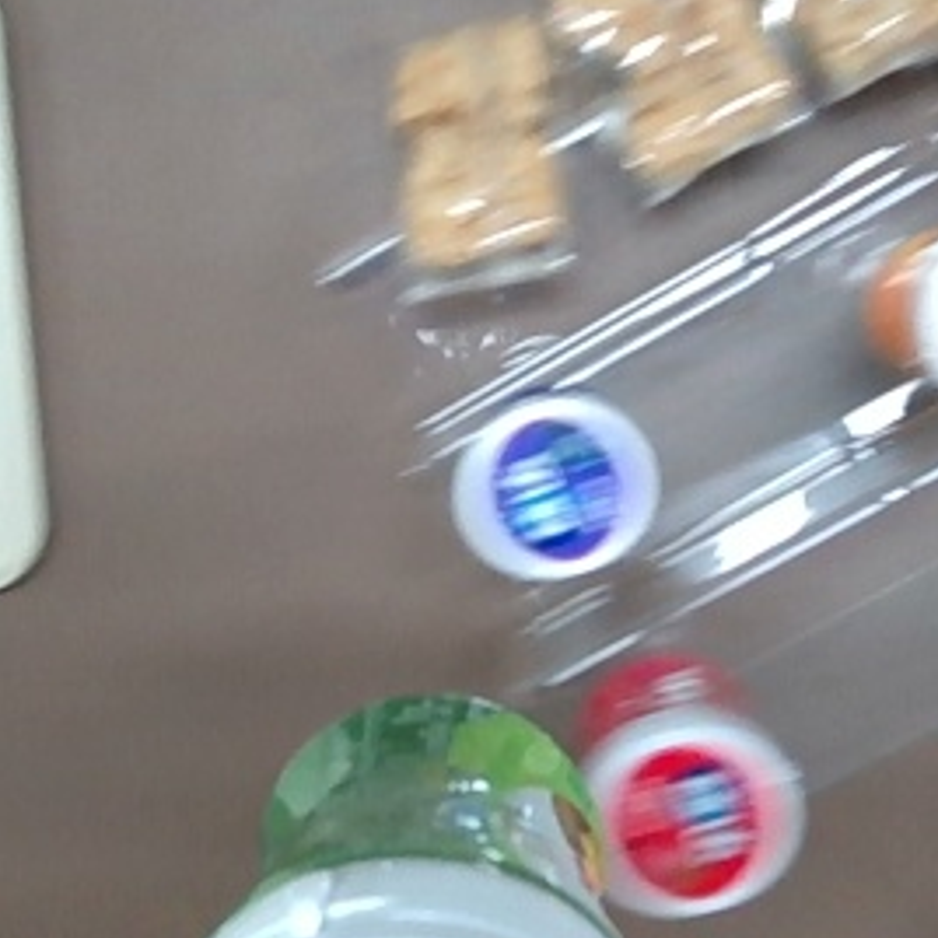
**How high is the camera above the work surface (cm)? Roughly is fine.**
58 cm.

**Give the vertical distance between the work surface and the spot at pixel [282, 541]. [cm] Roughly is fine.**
0 cm.

